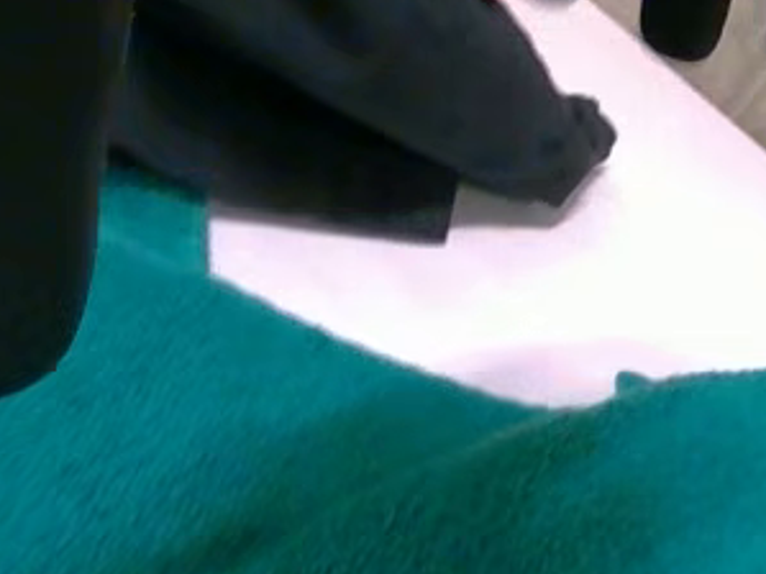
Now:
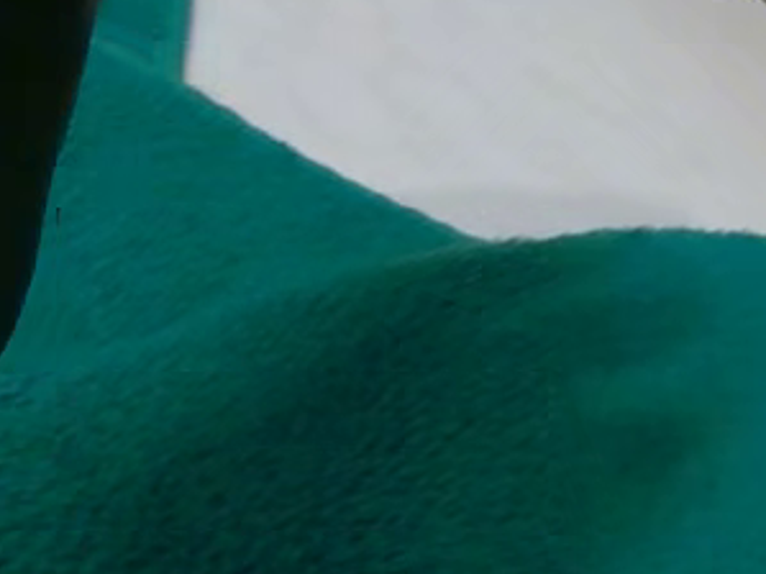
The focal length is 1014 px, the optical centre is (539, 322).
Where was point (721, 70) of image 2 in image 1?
[695, 188]
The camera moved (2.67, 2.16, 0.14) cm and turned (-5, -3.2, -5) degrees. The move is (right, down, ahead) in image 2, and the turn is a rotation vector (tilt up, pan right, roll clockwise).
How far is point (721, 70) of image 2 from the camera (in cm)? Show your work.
In image 1: (695, 188)
Lens distortion: small
With the camera's turn undone = (695, 188) rotated by (5, 3.2, 5) degrees = (772, 112)
Parallax in x = 772 − 721 = 51 px
Pixels from centre = 772 − 539 = 233 px
Depth = (focal length × move right − pixels from centre × move ahead) / parallax = (1014 × 2.67 − 233 × 0.14) / 51 = (2707.38 − 32.62) / 51 = 2674.76 / 51 = 52.4 cm
